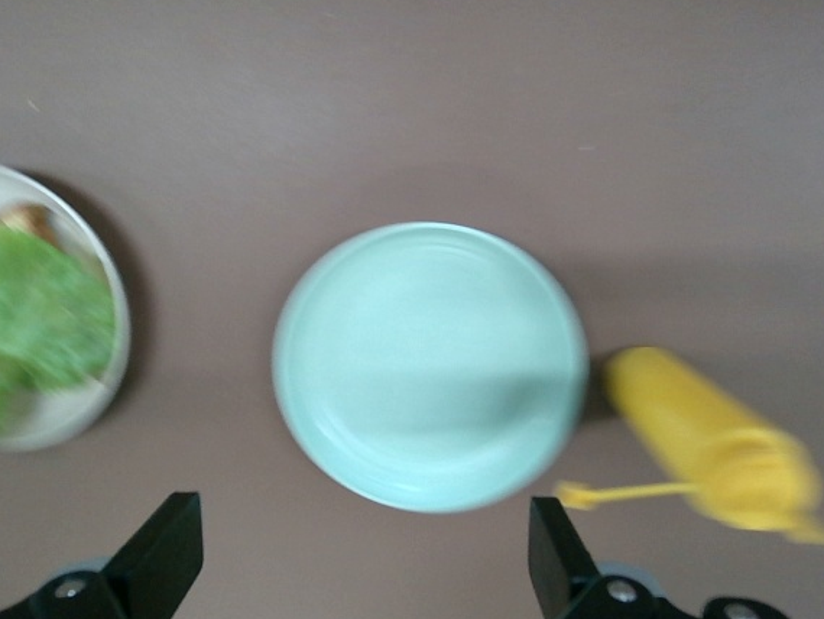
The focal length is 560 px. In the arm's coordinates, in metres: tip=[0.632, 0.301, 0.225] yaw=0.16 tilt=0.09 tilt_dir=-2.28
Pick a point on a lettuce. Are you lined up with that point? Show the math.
Lettuce: pixel (26, 317)
Spot straight below the gripper: (412, 334)
Error right in the picture ≈ -0.248 m
Error up in the picture ≈ 0.020 m
Picture right, in the arm's axes = (cos(yaw), sin(yaw)) = (cos(0.16), sin(0.16)) = (0.987, 0.159)
Picture up, in the arm's axes = (-sin(yaw), cos(yaw)) = (-0.159, 0.987)
Move = error right × picture right + error up × picture up = -0.248 × (0.987, 0.159) + 0.020 × (-0.159, 0.987) = (-0.248, -0.020) m
Target = tip + move = (0.632, 0.301) + (-0.248, -0.020) = (0.384, 0.281) m
Length of the move = √((-0.248)² + (-0.020)²) = 0.249 m
Lined up (within 0.02 m)? 0.249 ≥ 0.02, so no
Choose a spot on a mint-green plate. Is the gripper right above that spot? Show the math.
Mint-green plate: pixel (431, 353)
Spot straight below the gripper: (412, 334)
Error right in the picture ≈ 0.013 m
Error up in the picture ≈ -0.014 m
Picture right, in the arm's axes = (cos(yaw), sin(yaw)) = (cos(0.16), sin(0.16)) = (0.987, 0.159)
Picture up, in the arm's axes = (-sin(yaw), cos(yaw)) = (-0.159, 0.987)
Move = error right × picture right + error up × picture up = 0.013 × (0.987, 0.159) + (-0.014) × (-0.159, 0.987) = (0.015, -0.012) m
Target = tip + move = (0.632, 0.301) + (0.015, -0.012) = (0.647, 0.289) m
Length of the move = √(0.015² + (-0.012)²) = 0.019 m
Lined up (within 0.02 m)? 0.019 < 0.02, so yes
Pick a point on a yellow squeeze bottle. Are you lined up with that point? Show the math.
Yellow squeeze bottle: pixel (740, 469)
Spot straight below the gripper: (412, 334)
Error right in the picture ≈ 0.150 m
Error up in the picture ≈ -0.028 m
Picture right, in the arm's axes = (cos(yaw), sin(yaw)) = (cos(0.16), sin(0.16)) = (0.987, 0.159)
Picture up, in the arm's axes = (-sin(yaw), cos(yaw)) = (-0.159, 0.987)
Move = error right × picture right + error up × picture up = 0.150 × (0.987, 0.159) + (-0.028) × (-0.159, 0.987) = (0.153, -0.004) m
Target = tip + move = (0.632, 0.301) + (0.153, -0.004) = (0.785, 0.297) m
Length of the move = √(0.153² + (-0.004)²) = 0.153 m
Lined up (within 0.02 m)? 0.153 ≥ 0.02, so no
